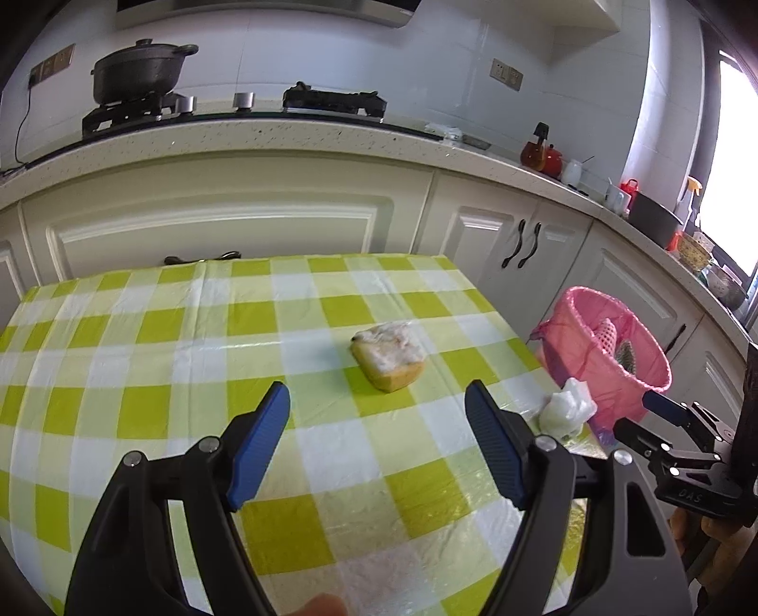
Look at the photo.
1. If the worn yellow sponge were moved slightly leftward in the frame, would it get farther from the white tissue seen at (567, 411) in the image?
Yes.
2. Placing a thin print of this photo face down on a lightbox and looking down through the paper, which side would the white tissue appear on: right or left?
Left.
3. In a selfie-style mirrored version of this photo, is the pink-lined trash bin seen at (572, 351) on the right side?
No.
